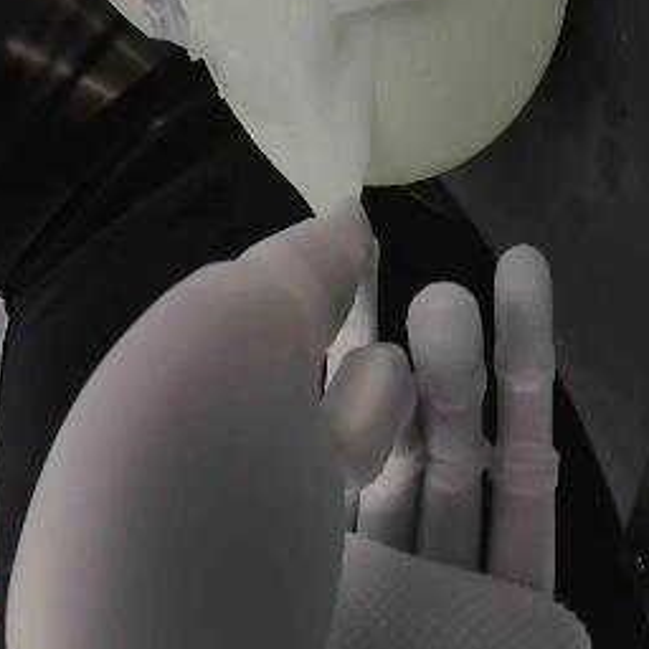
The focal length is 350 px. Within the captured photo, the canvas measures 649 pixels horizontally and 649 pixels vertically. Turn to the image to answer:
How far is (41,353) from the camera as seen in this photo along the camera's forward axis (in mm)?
829

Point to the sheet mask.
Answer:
[280,11]

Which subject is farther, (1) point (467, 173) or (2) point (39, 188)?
(2) point (39, 188)

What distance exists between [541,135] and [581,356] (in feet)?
0.388

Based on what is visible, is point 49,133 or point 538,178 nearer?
point 538,178

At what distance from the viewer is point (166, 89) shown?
833 millimetres

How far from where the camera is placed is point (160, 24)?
6.95 inches

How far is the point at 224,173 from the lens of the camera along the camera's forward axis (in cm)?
76.6

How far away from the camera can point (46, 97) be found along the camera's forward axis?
0.690 metres

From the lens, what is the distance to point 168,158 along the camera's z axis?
83.4 cm

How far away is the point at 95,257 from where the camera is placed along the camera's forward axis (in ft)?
2.774

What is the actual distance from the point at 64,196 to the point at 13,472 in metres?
0.726

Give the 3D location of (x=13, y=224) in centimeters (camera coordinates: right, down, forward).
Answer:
(-102.2, -29.9, 84.0)

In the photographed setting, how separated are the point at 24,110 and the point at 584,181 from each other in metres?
1.182

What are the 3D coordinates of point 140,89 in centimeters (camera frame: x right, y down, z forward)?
(-50.1, -54.3, 80.5)

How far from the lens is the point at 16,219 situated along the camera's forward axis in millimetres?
833

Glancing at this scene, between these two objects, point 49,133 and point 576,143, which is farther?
point 49,133

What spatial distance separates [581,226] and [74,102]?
1.114 meters
